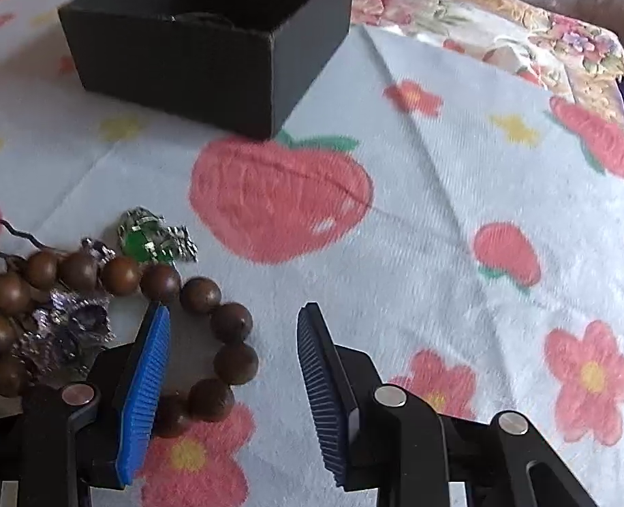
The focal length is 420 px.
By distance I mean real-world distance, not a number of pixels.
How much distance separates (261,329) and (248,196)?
2.36 inches

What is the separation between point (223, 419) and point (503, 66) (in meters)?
0.726

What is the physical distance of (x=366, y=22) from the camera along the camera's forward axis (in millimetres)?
845

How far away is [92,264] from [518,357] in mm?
155

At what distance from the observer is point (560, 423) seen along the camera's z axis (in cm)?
12.9

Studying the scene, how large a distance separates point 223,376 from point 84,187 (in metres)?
0.111

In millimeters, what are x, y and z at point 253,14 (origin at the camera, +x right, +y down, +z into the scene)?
(-34, -161, 250)

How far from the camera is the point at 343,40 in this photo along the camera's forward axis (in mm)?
249

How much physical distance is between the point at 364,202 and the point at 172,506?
13.7 cm

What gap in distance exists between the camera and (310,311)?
4.46 inches

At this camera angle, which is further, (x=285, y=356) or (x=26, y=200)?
(x=26, y=200)

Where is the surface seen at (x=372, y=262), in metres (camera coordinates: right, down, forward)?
(0.023, 0.003, 0.161)

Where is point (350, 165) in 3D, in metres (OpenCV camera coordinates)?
(0.018, -0.040, 0.189)

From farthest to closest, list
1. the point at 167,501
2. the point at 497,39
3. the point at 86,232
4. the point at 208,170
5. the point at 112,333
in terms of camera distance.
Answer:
1. the point at 497,39
2. the point at 208,170
3. the point at 86,232
4. the point at 112,333
5. the point at 167,501

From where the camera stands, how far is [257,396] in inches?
5.05

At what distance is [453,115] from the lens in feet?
0.722

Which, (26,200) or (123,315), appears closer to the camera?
(123,315)

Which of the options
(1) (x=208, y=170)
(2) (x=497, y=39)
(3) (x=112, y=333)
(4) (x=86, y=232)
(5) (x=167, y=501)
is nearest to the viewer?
(5) (x=167, y=501)

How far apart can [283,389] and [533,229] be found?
134 mm

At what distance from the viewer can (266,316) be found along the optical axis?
0.144m

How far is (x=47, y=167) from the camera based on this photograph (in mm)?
172

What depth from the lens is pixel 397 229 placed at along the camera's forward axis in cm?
17.1
